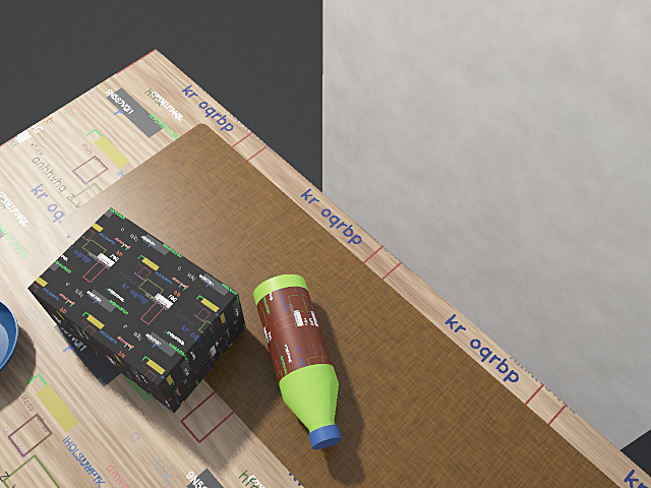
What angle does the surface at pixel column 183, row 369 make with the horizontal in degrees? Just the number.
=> 90
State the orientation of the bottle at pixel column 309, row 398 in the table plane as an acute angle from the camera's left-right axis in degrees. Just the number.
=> 73
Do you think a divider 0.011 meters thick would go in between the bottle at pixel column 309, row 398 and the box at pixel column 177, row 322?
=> yes
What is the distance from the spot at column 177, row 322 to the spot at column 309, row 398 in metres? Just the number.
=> 0.148
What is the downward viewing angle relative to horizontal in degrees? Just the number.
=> 60
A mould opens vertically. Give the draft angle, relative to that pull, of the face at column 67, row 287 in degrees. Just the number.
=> 90
